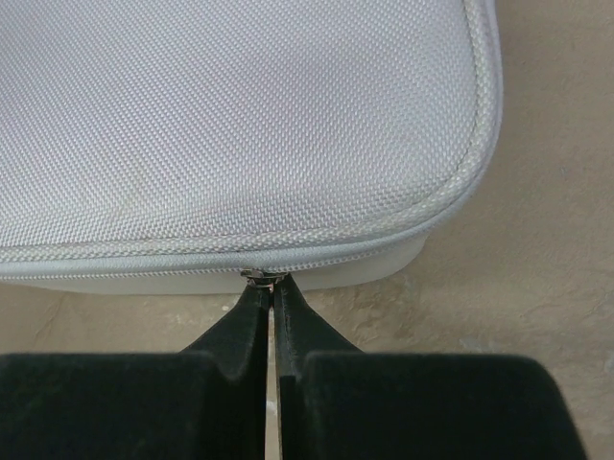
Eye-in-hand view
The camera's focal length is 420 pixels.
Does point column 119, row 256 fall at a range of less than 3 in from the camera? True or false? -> false
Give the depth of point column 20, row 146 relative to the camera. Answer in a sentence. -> The range from the camera to point column 20, row 146 is 5.3 in.
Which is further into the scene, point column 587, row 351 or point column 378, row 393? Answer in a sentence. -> Of the two, point column 587, row 351 and point column 378, row 393, the farther is point column 587, row 351.
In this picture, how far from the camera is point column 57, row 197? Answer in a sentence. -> Looking through the camera, point column 57, row 197 is about 5.0 in away.
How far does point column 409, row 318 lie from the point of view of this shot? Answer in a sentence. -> The depth at point column 409, row 318 is 7.7 in.
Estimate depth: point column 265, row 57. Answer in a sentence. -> The camera is separated from point column 265, row 57 by 5.0 in.
